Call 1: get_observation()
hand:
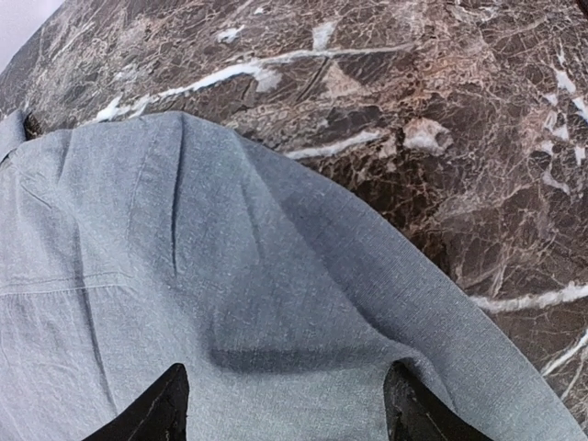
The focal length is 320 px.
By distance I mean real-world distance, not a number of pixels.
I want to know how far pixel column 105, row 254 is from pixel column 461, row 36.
It comes to 18.3 centimetres.
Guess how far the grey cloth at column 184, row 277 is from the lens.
Maybe 11.9 centimetres.
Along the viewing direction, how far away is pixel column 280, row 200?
I'd say 10.9 centimetres.
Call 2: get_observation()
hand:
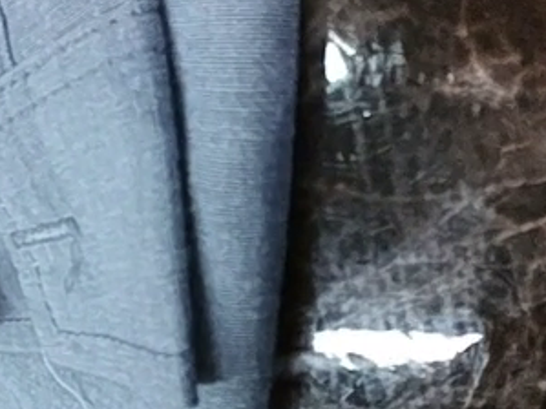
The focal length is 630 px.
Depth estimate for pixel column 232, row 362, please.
7.6 centimetres.
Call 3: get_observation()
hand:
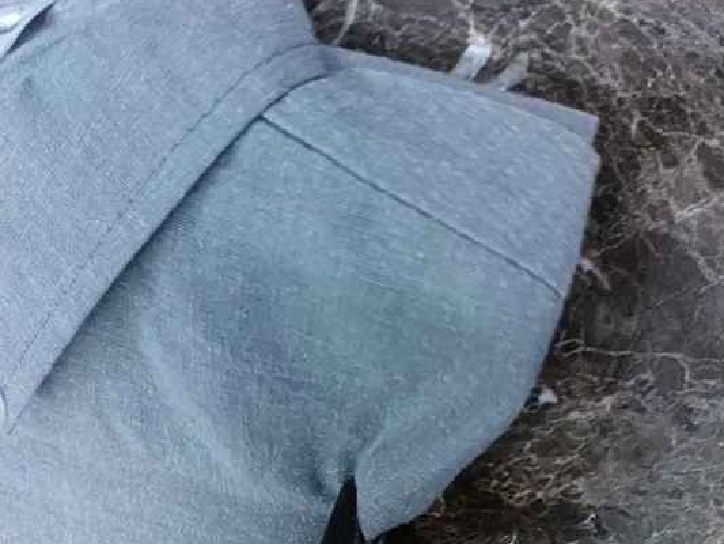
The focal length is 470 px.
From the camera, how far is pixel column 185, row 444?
About 8.2 centimetres from the camera.
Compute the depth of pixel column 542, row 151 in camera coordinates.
About 6.8 centimetres.
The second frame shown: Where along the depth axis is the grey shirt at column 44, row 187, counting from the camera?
Close to 9.1 centimetres.
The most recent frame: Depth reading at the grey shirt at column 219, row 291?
Around 7.6 centimetres.
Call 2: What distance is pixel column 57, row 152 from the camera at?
Looks like 8.6 centimetres.
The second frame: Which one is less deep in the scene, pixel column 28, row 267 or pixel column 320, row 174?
Pixel column 320, row 174, by the look of it.
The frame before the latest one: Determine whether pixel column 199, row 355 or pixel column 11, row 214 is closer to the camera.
It's pixel column 199, row 355.
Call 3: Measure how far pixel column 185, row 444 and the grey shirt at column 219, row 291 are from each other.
Looks like 3.3 centimetres.
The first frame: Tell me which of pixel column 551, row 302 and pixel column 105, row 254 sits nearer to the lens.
I'd say pixel column 551, row 302.
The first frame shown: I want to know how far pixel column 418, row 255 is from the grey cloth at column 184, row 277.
Best guess: 8.8 centimetres.
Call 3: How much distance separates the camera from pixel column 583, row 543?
Approximately 9.1 centimetres.
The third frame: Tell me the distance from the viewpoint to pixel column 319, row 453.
8.0 centimetres from the camera.
